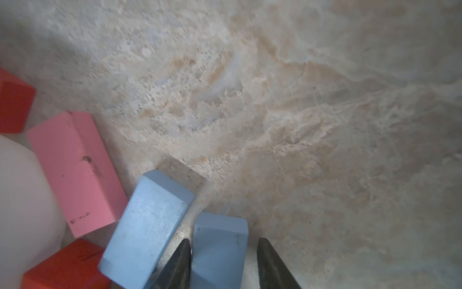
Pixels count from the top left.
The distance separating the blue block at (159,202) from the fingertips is 4.5cm.
